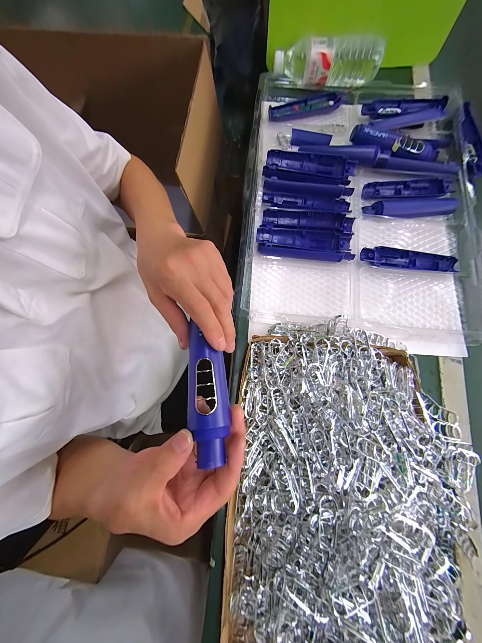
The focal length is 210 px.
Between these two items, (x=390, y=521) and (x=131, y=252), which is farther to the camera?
(x=131, y=252)

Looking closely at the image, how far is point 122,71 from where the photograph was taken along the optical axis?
1.689 ft

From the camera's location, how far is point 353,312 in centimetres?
36.6

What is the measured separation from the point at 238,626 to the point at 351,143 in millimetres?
795

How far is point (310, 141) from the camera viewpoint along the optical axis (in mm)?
439

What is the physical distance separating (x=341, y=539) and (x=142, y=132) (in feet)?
3.159

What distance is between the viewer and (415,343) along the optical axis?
35.3 cm

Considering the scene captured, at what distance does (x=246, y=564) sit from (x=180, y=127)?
36.16 inches

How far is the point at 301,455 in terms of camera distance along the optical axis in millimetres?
284

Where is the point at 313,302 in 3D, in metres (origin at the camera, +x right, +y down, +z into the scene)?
(0.131, -0.035, 0.381)

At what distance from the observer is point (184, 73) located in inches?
18.41

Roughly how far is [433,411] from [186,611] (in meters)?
0.761

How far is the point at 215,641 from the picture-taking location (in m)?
0.275

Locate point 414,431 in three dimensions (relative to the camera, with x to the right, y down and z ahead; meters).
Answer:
(0.233, 0.148, 0.282)

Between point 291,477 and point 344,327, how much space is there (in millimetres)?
231

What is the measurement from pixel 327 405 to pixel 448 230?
0.404 meters

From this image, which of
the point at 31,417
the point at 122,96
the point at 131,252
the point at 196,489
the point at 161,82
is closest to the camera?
the point at 196,489

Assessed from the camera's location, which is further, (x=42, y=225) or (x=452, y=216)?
(x=452, y=216)

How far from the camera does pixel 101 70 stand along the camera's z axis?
20.50 inches

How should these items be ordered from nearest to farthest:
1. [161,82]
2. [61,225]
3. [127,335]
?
1. [61,225]
2. [127,335]
3. [161,82]

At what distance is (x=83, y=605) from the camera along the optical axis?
1.430ft

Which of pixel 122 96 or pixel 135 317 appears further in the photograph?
pixel 122 96

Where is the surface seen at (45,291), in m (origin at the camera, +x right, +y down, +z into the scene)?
(-0.219, -0.034, 0.235)
